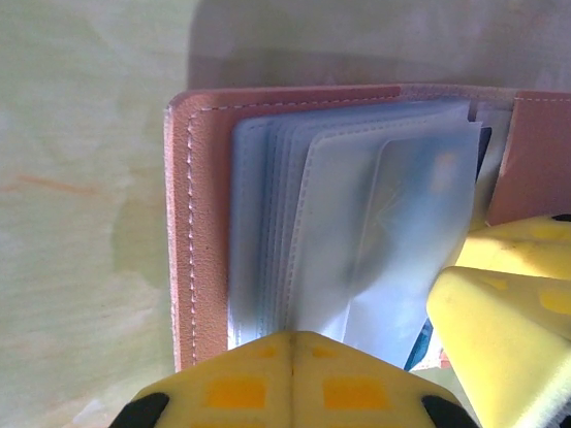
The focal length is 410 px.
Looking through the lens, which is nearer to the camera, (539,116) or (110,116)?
(110,116)

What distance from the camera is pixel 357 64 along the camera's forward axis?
91 mm

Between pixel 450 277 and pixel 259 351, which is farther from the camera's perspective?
pixel 450 277

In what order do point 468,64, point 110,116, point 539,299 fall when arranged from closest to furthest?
point 110,116, point 539,299, point 468,64

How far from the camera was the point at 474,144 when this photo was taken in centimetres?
10.7

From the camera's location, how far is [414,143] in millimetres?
93

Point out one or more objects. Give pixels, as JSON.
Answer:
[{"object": "clear sleeves", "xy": [371, 222]}]

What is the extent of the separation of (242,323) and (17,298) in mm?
43

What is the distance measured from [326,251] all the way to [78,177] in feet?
0.17

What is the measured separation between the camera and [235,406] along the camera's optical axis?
6.4 cm

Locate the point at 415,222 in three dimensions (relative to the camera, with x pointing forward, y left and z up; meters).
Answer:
(0.102, -0.033, -0.002)

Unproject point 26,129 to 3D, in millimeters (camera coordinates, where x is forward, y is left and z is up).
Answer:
(61, 39, 13)

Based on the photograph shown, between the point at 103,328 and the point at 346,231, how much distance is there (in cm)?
5.4

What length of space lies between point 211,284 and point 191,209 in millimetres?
17

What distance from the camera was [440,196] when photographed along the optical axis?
105mm

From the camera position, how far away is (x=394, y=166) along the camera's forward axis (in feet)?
0.30

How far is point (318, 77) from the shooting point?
0.09m

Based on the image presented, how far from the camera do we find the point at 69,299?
0.249 ft
